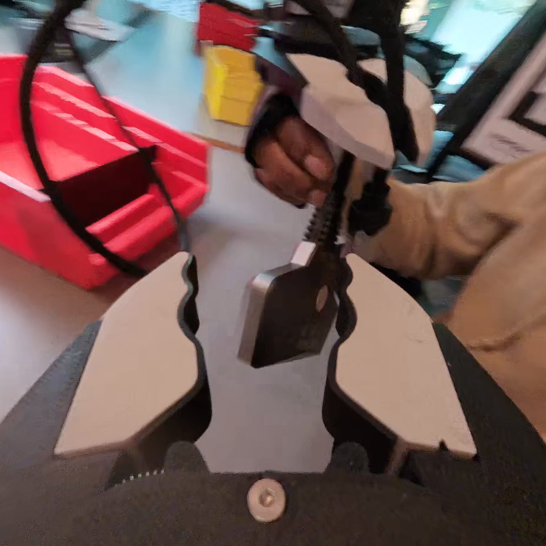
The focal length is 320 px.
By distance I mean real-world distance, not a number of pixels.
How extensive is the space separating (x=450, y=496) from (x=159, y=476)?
1.89 inches

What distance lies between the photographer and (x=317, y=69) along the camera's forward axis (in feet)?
0.538

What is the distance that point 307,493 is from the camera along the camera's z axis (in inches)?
1.97

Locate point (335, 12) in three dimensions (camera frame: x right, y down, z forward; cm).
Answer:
(4.2, -17.2, 21.7)

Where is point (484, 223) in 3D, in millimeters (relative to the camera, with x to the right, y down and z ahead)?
(253, -59, 392)

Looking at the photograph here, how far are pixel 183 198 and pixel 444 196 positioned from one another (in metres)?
0.327

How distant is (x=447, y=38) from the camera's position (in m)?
4.622

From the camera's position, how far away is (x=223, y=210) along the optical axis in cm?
50.2

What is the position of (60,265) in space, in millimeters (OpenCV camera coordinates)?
(-202, -7, 306)

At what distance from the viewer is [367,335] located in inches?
3.39

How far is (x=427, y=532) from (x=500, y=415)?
3.3cm

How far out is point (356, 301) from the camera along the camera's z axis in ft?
0.325

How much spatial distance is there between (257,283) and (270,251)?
1.110ft

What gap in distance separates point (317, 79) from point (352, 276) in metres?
0.103

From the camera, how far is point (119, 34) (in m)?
0.961

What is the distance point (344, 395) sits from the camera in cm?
7.0

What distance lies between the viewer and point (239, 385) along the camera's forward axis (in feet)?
0.997
